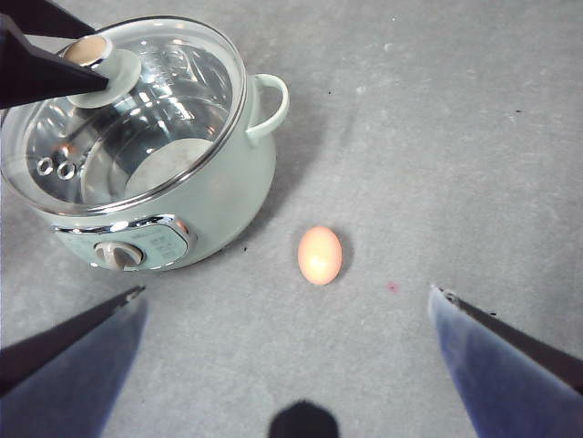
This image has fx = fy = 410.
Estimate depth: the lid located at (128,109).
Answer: 45.2cm
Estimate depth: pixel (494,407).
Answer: 9.9cm
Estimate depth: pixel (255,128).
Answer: 36.3cm
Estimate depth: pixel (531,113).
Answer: 46.5cm
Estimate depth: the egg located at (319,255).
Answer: 38.5cm
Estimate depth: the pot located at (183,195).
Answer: 34.0cm
